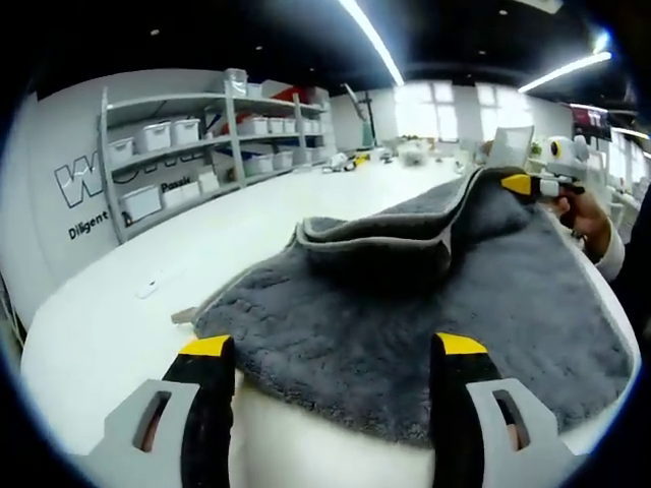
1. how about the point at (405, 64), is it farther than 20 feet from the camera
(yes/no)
No
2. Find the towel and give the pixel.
(407, 305)
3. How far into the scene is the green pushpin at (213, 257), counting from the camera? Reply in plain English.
No green pushpin in view, so I can't say.
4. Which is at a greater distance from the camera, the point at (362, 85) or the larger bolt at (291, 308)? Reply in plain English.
I don't see any larger bolt in this image.
